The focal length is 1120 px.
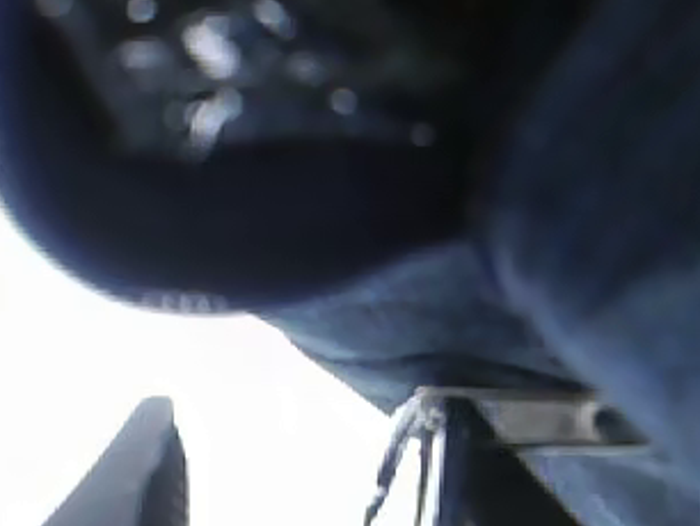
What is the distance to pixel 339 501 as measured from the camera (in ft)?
0.666

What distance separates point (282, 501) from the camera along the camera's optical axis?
0.209m

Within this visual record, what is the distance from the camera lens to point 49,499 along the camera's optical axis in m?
0.235

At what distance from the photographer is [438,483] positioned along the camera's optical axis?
101 millimetres

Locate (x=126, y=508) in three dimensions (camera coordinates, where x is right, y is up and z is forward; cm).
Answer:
(-1.9, -2.0, 9.3)

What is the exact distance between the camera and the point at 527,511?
94 mm

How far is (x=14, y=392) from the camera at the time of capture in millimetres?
256

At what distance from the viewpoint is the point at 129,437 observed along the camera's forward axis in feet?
0.350

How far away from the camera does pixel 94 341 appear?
0.252 m

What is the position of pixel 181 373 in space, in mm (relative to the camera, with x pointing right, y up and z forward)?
(-35, -23, 236)

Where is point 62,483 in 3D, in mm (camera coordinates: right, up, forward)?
(-60, -46, 235)

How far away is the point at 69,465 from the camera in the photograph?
0.779 ft
